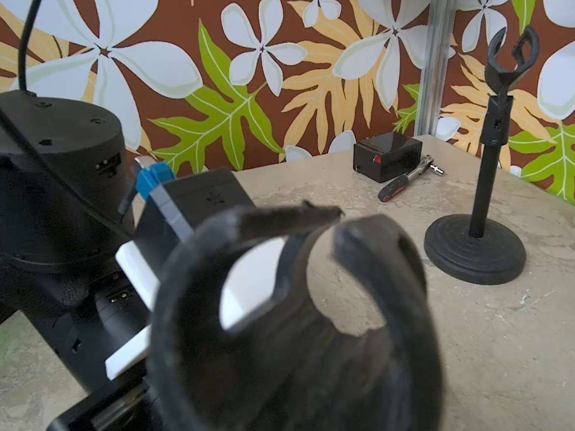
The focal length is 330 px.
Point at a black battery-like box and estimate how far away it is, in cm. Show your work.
Position in the image: (387, 155)
Opposite edges: (353, 166), (421, 147)
Size in pixels = sqrt((421 - 353)**2 + (166 - 147)**2) = 71 px
True size ~ 12.1 cm
Distance from the camera = focal length * true size / size in pixels = 330 * 12.1 / 71 = 56.2 cm
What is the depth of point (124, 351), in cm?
12.6
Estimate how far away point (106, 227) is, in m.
0.158
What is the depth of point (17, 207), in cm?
13.8
